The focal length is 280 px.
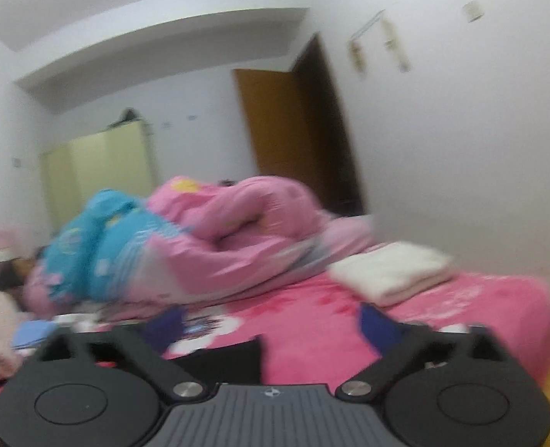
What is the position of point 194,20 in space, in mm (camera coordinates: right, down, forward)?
(-645, -1655, 1842)

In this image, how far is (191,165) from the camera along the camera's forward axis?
2704 millimetres

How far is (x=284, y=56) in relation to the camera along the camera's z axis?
109.65 inches

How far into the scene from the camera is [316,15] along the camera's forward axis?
6.449ft

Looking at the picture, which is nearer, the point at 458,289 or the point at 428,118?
the point at 458,289

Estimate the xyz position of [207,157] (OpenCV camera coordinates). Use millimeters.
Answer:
(-654, -656, 2731)

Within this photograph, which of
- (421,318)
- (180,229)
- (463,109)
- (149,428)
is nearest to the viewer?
(149,428)

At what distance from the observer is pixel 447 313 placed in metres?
0.430

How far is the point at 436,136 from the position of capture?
1.308m

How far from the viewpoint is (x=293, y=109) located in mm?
2768

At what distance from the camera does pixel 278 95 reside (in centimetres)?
267.5

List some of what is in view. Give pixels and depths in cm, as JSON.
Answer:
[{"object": "bed", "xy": [487, 305], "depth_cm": 39.8}, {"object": "pale green wardrobe", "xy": [98, 166], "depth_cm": 209.1}, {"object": "brown door", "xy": [275, 128], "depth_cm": 264.2}]

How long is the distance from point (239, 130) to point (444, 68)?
2066 mm

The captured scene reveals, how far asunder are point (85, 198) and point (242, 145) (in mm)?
1566

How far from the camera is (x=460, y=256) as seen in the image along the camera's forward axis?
1336mm

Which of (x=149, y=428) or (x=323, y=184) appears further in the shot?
(x=323, y=184)

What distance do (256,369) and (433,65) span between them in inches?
59.07

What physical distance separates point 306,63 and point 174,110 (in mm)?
1371
